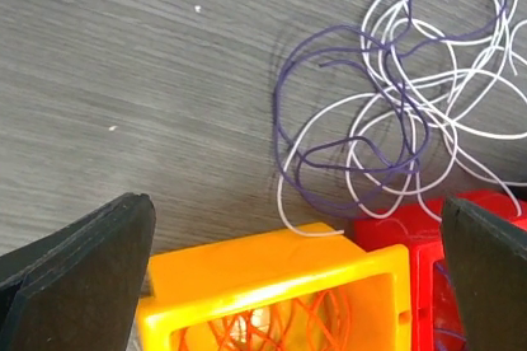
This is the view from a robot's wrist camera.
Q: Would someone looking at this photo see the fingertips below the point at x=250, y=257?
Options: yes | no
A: no
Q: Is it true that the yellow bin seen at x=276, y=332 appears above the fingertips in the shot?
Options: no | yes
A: no
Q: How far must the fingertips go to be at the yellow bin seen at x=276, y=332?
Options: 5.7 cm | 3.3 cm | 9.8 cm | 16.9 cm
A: 16.9 cm
